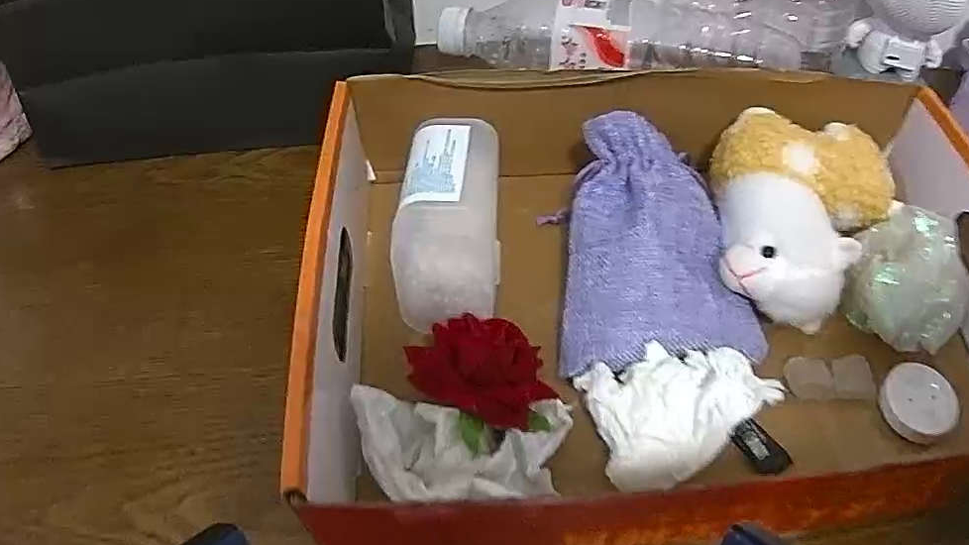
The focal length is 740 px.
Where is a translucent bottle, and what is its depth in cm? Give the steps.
Pixel: (442, 231)
Opposite edges: (392, 225), (495, 225)
Span in the image = 495 − 392 = 103 px
Physical span ≈ 4.3 cm
Distance = focal length × physical span / span in the image = 740 × 4.3 / 103 = 30.9 cm
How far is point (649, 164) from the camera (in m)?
0.341
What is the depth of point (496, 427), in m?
0.289
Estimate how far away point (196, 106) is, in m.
0.408
